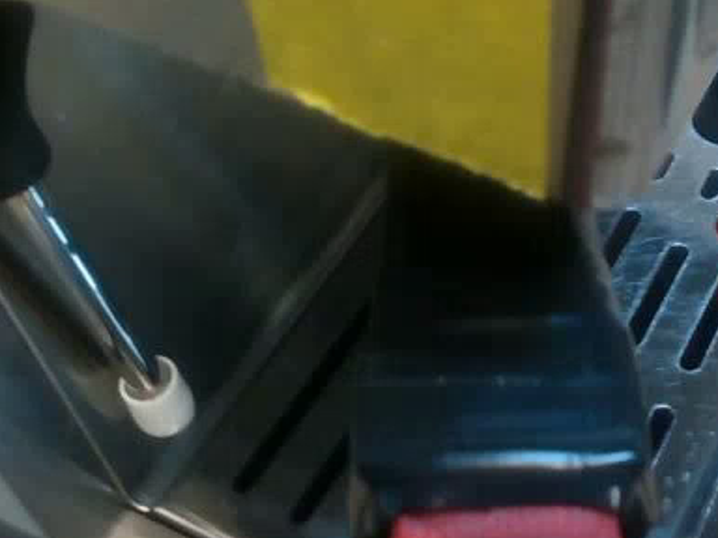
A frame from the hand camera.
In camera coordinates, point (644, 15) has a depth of three inches.
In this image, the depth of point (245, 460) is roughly eleven inches.
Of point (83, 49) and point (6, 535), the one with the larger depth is point (6, 535).
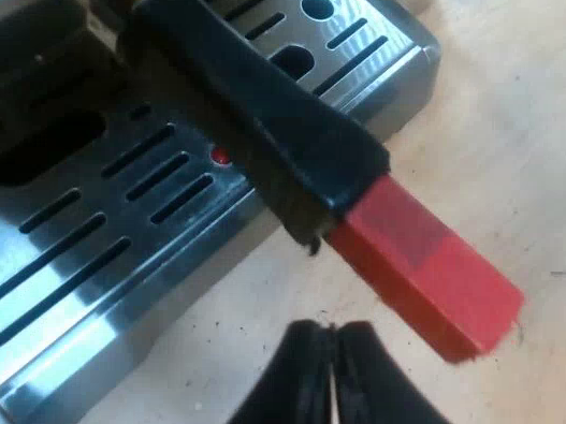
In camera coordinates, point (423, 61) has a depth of fifteen inches.
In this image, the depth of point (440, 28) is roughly nineteen inches.
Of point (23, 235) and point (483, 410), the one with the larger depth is point (483, 410).
